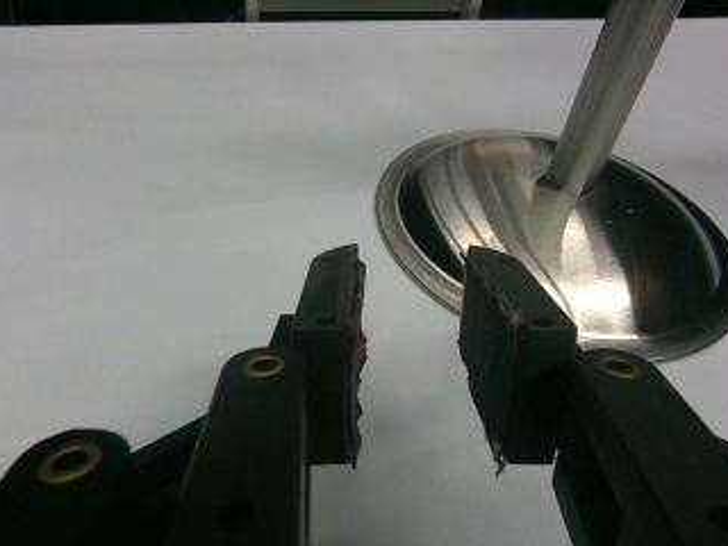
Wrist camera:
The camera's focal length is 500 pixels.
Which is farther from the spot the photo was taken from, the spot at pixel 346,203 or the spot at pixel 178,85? the spot at pixel 178,85
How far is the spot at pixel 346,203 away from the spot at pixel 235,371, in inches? 5.6 inches
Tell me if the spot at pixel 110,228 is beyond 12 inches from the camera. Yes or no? no
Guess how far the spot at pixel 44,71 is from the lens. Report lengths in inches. 10.6 inches
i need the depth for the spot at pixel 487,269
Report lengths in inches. 3.7 inches
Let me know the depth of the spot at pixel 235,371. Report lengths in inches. 2.8 inches
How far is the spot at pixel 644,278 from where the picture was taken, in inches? 7.1 inches
